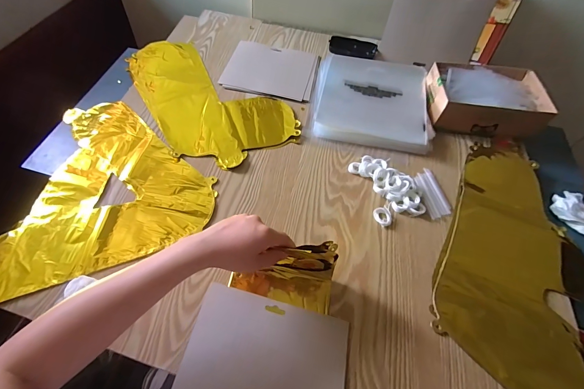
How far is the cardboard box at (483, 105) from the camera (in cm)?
59.1
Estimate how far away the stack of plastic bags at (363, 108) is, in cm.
63.0
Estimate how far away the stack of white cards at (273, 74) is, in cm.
70.7
